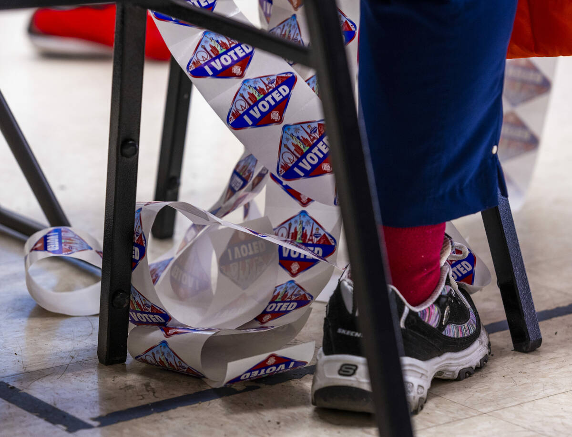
the black and white sneaker seen at (423,336) camera distance:
1.25 m
the red sock seen at (414,259) depth estimate:
1.25 m
depth to the spot at pixel (110,310):
1.30 m
nearer the camera, the spot at pixel (413,25) or the spot at pixel (49,301):
The spot at pixel (413,25)
the spot at pixel (422,242) distance from lens:
1.25 m
